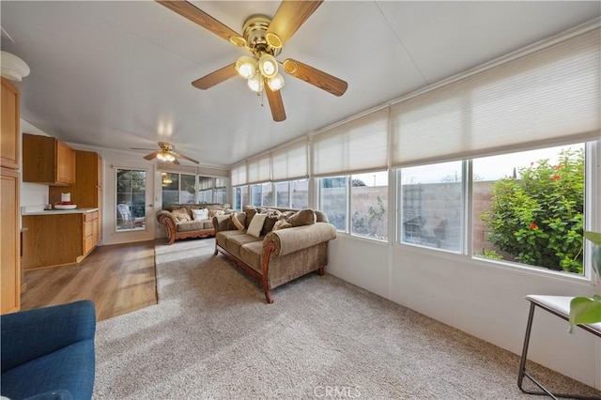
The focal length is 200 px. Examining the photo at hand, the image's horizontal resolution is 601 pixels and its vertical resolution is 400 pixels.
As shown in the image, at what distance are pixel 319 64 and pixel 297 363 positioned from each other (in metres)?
2.28

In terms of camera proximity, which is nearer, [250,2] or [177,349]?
[250,2]

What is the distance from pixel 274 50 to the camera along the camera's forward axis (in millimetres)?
1304

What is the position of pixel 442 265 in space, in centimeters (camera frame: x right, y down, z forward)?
(136, 62, 187)

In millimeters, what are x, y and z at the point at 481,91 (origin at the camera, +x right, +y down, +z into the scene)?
(1504, -902, 1633)

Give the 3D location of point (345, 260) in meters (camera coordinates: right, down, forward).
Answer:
(0.62, 0.84, 2.71)

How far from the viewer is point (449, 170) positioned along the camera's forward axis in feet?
6.23

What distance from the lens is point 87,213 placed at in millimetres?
3502

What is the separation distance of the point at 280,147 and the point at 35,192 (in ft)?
13.5

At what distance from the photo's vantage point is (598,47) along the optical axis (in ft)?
3.98

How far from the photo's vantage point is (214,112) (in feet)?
8.35

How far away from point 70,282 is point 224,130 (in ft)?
9.51

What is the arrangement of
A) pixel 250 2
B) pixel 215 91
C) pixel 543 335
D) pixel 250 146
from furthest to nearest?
pixel 250 146
pixel 215 91
pixel 543 335
pixel 250 2

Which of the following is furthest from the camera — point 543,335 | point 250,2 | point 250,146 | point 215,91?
point 250,146

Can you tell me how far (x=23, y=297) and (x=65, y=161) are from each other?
7.58 feet

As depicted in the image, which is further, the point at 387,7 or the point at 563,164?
the point at 563,164

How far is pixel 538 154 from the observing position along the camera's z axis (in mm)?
1491

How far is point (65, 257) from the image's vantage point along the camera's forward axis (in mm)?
3150

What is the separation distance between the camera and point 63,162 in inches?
129

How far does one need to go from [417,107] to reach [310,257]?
6.97 ft

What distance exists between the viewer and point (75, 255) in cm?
323

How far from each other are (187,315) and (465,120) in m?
3.11

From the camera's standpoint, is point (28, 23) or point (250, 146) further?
point (250, 146)
